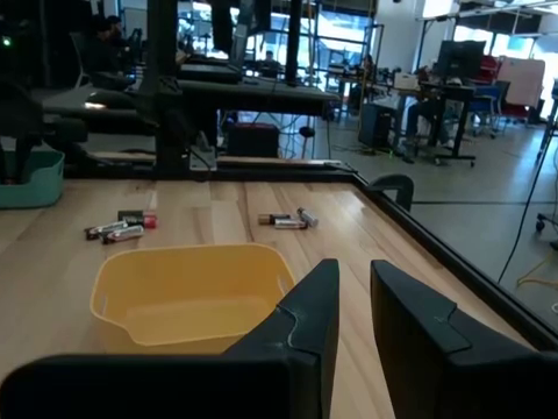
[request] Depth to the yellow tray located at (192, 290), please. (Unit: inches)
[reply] 15.0 inches
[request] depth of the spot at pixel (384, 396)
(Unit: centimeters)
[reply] 28.6 centimeters
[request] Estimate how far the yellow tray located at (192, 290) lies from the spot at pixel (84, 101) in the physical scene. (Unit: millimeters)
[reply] 848 millimeters
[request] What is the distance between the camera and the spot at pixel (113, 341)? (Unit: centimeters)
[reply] 27.9 centimeters
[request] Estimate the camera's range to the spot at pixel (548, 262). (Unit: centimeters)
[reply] 237.3 centimeters
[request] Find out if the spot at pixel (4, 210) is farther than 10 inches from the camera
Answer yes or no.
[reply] yes
